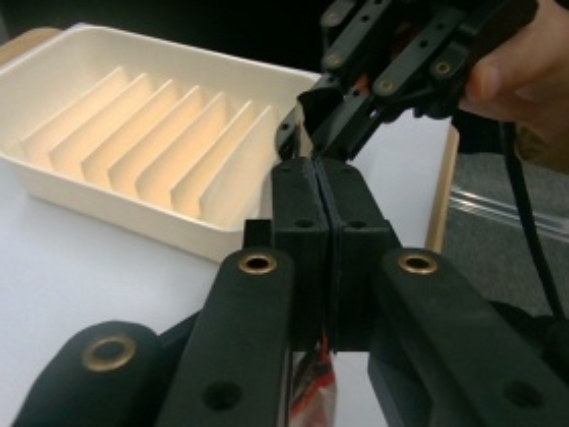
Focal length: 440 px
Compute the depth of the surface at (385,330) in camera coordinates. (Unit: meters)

0.081 meters.

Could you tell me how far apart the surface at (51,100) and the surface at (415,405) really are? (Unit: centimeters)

39.5 centimeters.

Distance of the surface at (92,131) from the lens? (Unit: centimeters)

35.3 centimeters.

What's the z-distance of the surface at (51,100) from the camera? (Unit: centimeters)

37.3 centimeters.

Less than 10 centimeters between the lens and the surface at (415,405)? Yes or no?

Yes.

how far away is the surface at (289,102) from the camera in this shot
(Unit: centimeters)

35.9 centimeters.

